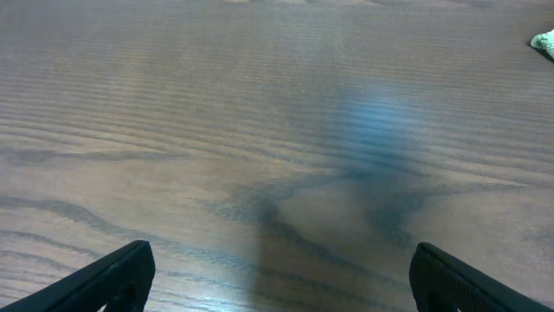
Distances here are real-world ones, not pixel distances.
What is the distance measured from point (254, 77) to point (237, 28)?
0.067m

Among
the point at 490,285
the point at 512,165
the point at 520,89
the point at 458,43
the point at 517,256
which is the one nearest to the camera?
the point at 490,285

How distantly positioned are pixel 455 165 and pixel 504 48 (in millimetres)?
126

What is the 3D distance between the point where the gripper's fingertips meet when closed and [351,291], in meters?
0.110

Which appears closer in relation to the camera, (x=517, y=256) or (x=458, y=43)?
(x=517, y=256)

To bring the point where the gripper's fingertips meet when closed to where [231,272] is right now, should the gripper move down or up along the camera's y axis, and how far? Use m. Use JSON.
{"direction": "down", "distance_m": 0.045}

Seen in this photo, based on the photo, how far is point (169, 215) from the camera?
210 mm

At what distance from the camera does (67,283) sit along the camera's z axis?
64mm

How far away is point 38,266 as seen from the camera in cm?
20.4

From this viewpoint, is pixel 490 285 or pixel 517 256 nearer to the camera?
pixel 490 285

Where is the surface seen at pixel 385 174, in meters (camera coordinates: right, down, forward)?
(0.079, 0.013, 0.208)

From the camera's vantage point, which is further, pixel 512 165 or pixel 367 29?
pixel 367 29

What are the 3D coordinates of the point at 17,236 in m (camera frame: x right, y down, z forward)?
(-0.202, 0.061, 0.215)

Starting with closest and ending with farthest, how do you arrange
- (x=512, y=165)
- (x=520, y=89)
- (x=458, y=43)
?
(x=512, y=165)
(x=520, y=89)
(x=458, y=43)

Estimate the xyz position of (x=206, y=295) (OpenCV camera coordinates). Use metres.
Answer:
(-0.048, 0.093, 0.186)

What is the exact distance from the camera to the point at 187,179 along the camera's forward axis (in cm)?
22.0

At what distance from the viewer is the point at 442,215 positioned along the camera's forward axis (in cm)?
19.3

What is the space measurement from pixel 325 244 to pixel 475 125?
0.150 meters

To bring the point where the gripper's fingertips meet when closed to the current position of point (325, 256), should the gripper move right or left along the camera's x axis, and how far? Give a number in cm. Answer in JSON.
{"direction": "right", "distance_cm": 3.2}

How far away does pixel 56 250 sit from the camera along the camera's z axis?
0.681ft

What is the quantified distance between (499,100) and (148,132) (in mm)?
292

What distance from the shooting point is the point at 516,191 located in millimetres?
194

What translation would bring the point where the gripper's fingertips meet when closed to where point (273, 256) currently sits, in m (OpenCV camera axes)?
(-0.003, 0.034, 0.097)

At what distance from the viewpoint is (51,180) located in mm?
231

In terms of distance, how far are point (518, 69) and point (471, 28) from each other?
0.056 metres

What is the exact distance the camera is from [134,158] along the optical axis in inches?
9.16

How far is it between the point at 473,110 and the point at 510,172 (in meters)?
0.054
